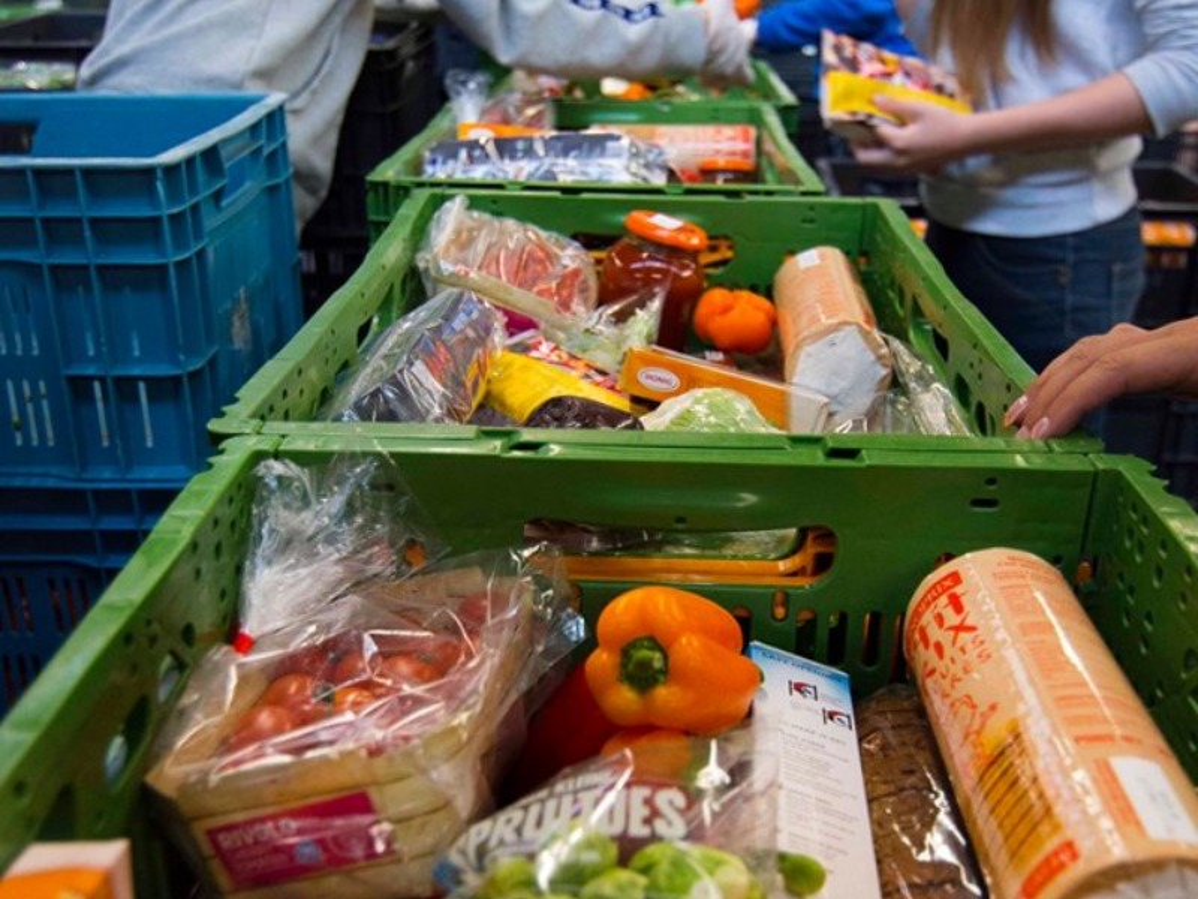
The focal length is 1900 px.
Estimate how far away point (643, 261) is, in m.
1.437
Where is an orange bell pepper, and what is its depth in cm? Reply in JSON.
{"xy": [670, 663], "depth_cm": 97.0}
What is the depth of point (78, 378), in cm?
124.1
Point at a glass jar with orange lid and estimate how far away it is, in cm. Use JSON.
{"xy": [656, 268], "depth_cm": 143.3}
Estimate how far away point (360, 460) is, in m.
1.031
